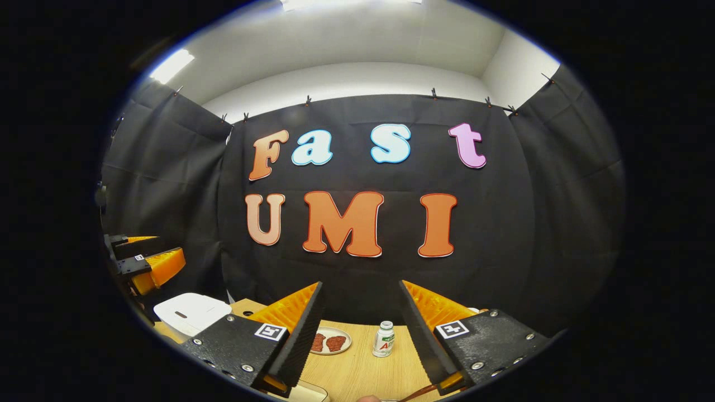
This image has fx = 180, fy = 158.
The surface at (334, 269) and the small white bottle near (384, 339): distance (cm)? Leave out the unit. 44.5
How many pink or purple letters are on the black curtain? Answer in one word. One
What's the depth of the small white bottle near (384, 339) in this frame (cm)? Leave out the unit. 37.4
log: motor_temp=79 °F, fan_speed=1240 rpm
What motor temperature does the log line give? 79 °F
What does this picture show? It shows a fisheye view of a gripper with orange and black jaws over a wooden table holding a plate of dark reddish-brown food and a small bottle, with large letters on a black curtain behind.
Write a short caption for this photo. A two-jawed gripper faces a wooden table in front of a black curtain with colourful letters on it.
